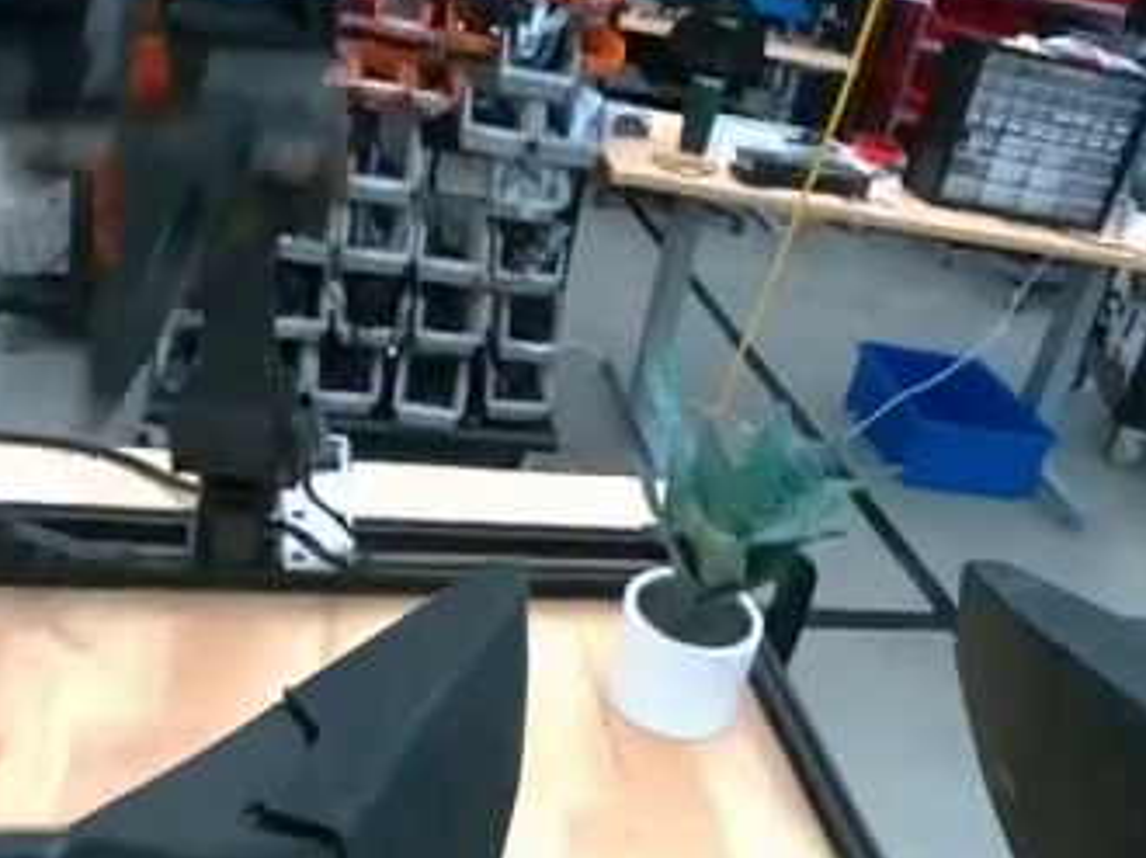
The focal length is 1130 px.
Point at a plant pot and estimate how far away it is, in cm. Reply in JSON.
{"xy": [675, 682], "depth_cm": 72.6}
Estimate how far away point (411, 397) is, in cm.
255.4
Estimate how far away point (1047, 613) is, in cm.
9.0
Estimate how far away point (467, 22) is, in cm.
223.1
